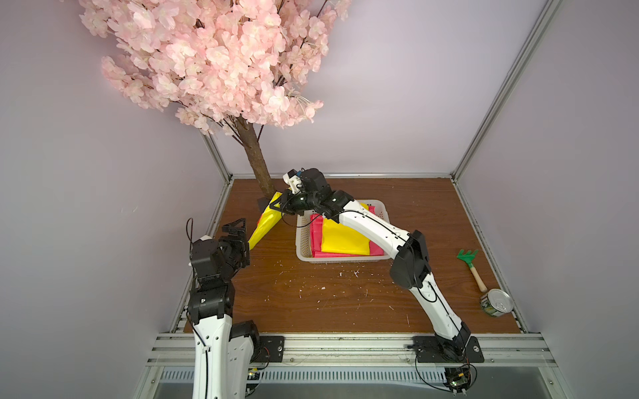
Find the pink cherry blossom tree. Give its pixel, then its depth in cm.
(250, 72), 51.3 cm
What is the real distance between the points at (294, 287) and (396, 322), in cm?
37.1
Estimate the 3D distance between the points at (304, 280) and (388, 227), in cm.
44.7
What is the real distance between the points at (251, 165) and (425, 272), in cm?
67.9
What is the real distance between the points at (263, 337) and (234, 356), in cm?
19.2
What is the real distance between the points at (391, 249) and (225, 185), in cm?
99.7
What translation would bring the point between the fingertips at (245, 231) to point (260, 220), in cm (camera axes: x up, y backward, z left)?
2.9, -5.1, -3.1
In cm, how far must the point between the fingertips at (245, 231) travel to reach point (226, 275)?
18.3
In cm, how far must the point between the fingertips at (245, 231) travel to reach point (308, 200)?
21.9
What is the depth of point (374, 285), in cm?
88.0
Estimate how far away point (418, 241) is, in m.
0.570
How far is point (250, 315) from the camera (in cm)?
82.0
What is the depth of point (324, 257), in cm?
84.2
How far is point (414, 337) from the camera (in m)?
0.770
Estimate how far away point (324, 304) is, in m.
0.841
